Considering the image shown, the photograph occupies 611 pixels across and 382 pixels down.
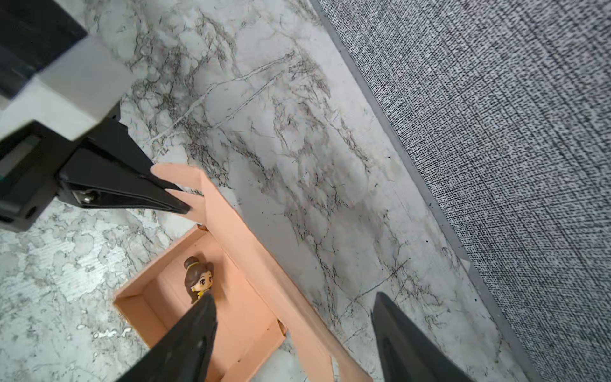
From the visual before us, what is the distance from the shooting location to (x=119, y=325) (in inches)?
9.79

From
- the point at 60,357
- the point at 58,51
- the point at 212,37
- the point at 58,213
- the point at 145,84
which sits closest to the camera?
the point at 58,51

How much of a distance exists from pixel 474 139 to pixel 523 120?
0.052m

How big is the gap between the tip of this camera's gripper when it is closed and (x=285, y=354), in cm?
22.8

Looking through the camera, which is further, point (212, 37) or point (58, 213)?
point (212, 37)

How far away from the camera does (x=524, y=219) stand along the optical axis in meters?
0.261

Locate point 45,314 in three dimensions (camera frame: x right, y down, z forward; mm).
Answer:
(-282, 135, 239)

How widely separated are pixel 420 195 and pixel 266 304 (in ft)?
0.950

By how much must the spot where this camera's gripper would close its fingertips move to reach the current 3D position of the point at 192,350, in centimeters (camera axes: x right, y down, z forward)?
(-3.8, 0.4, -2.0)

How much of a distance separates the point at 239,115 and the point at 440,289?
39.7 centimetres

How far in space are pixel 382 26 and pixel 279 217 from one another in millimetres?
332

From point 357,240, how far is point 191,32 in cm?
42.3

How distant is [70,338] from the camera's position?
0.779 ft

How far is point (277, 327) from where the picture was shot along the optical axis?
10.21 inches

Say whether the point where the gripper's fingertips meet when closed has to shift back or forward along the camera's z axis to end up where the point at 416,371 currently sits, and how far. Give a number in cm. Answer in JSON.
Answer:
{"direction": "back", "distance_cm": 3.1}

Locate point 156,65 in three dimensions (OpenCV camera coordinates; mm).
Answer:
(-224, -177, 339)

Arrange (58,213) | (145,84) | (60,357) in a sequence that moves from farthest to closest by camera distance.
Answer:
(145,84) → (58,213) → (60,357)

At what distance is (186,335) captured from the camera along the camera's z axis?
0.234ft

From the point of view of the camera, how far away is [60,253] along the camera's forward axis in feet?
0.842

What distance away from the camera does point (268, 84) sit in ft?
1.194

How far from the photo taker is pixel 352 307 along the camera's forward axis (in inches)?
11.56

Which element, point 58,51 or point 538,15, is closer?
point 58,51

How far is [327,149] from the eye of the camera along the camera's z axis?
13.80 inches

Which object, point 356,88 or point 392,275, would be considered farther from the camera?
point 356,88

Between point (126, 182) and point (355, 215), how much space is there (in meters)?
0.279

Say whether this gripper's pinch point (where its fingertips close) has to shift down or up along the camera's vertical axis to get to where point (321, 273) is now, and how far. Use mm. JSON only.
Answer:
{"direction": "down", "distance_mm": 64}

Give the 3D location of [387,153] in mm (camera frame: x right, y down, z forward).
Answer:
(156, -52, 369)
